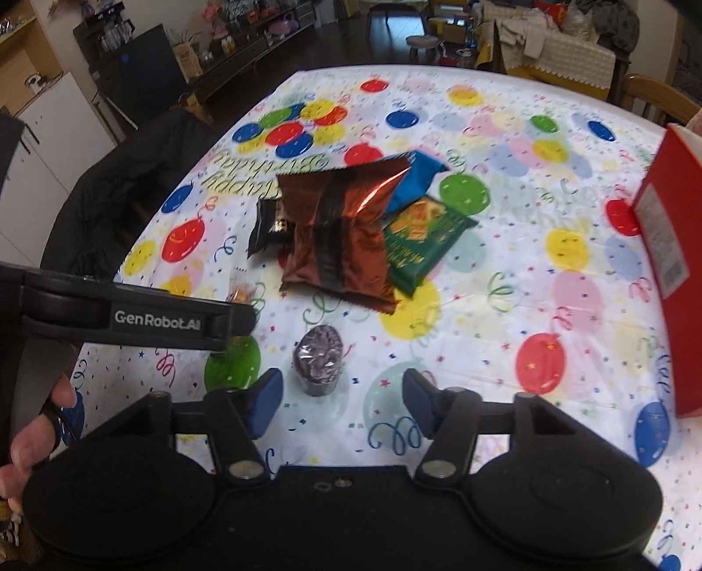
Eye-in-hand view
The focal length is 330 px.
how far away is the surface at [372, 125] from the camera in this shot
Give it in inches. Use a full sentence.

Looking through the camera, the surface at [372, 125] is about 13.2 inches away.

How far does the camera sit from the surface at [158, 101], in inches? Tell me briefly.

The depth at the surface at [158, 101] is 63.1 inches.

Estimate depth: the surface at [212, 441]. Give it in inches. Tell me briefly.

The depth of the surface at [212, 441] is 2.6 inches.

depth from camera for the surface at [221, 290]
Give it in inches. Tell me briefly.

The depth of the surface at [221, 290] is 9.8 inches.

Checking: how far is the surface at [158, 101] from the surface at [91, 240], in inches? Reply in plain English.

Straight-line distance, the surface at [158, 101] to the surface at [91, 240]: 77.1 inches.

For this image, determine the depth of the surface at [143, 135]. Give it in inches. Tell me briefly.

The depth of the surface at [143, 135] is 16.5 inches.

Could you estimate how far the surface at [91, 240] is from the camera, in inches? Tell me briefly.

The surface at [91, 240] is at a depth of 13.6 inches.

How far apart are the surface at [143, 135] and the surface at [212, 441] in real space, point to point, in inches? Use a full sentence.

The vector from the surface at [143, 135] to the surface at [212, 441] has a length of 22.0 inches.

